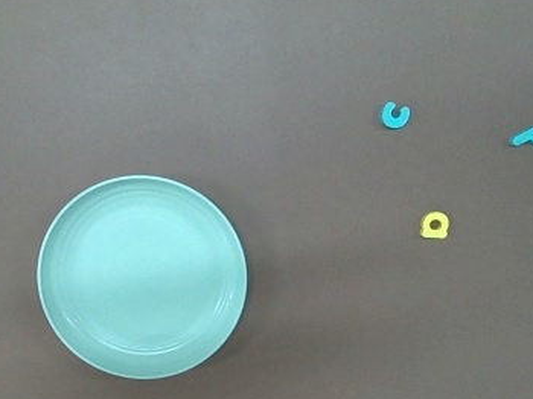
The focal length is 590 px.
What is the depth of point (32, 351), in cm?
60.3
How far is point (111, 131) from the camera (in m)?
0.56
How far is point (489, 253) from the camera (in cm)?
56.9
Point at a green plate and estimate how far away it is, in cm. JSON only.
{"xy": [143, 277], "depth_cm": 57.8}
